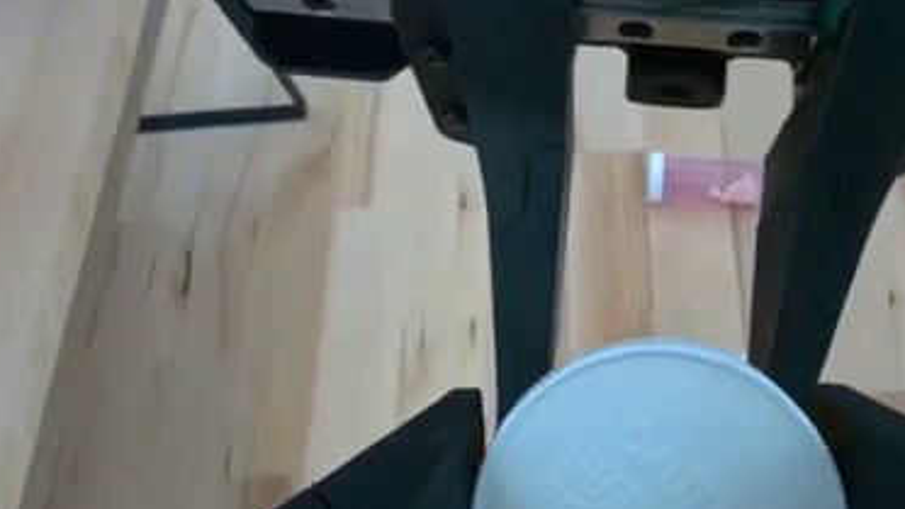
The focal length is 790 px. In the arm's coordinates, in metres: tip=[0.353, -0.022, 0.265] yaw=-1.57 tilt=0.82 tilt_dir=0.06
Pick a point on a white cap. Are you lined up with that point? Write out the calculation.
White cap: at (658, 502)
Where the gripper would land, going straight down: (645, 424)
Gap right in the image ≈ 0.000 m
Gap up in the image ≈ -0.012 m
Image right, in the arm's axes = (cos(yaw), sin(yaw)) = (cos(-1.57), sin(-1.57)) = (0.001, -1.000)
Image up, in the arm's axes = (-sin(yaw), cos(yaw)) = (1.000, 0.001)
Move = gap right · image right + gap up · image up = 0.000 · (0.001, -1.000) + (-0.012) · (1.000, 0.001) = (-0.012, 0.000) m
Target = tip + move = (0.353, -0.022) + (-0.012, 0.000) = (0.341, -0.022) m
Distance to move = √((-0.012)² + 0.000²) = 0.012 m
Lined up (within 0.02 m)? 0.012 < 0.02, so yes
